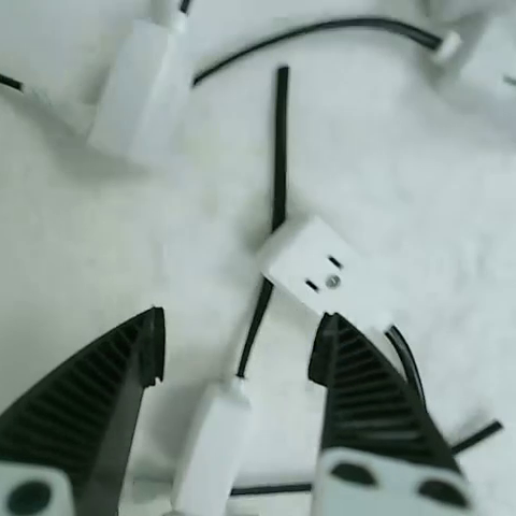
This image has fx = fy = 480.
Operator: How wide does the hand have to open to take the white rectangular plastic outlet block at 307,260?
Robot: 2.7 centimeters.
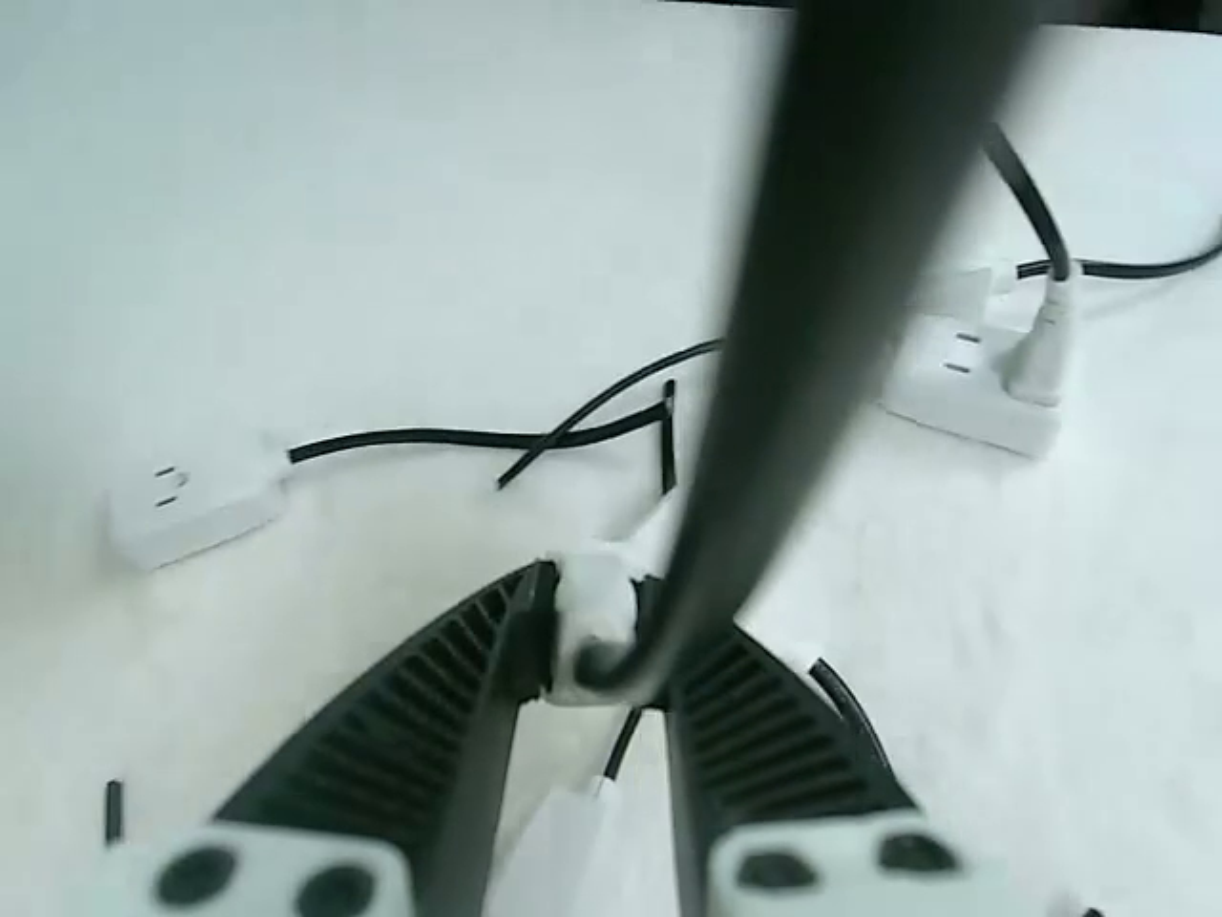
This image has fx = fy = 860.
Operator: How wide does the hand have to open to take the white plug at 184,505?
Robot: 3.0 centimeters.
